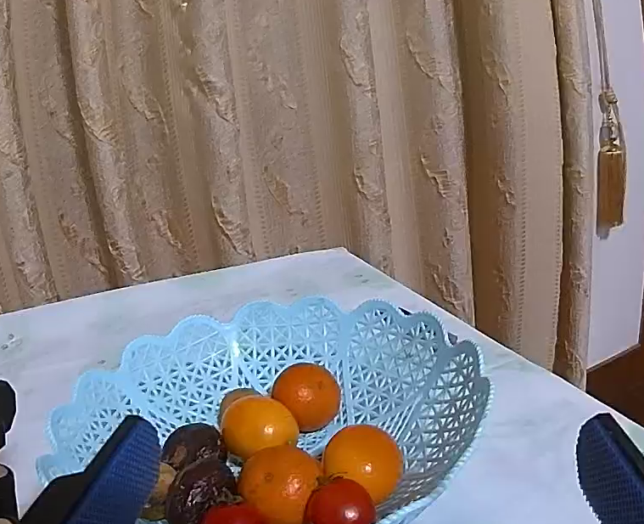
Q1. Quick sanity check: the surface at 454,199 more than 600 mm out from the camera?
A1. Yes

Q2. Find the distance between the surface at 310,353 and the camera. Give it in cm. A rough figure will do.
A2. 33 cm

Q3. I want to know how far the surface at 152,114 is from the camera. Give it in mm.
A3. 757 mm

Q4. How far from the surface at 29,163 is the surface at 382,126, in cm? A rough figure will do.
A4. 55 cm

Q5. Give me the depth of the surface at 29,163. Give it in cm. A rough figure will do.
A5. 69 cm

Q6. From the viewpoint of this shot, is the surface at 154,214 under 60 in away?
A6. Yes

